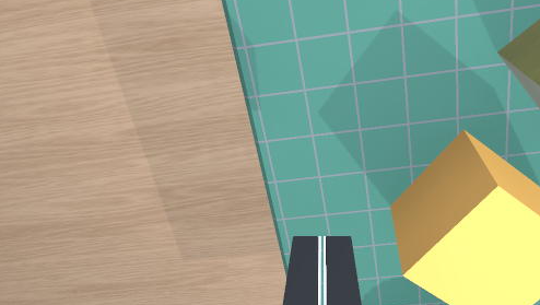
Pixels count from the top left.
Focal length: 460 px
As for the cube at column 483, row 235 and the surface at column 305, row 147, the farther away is the surface at column 305, row 147.
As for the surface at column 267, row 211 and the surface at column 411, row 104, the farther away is the surface at column 267, row 211.
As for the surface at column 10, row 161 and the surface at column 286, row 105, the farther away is the surface at column 10, row 161.
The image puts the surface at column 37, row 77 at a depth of 1235 millimeters.
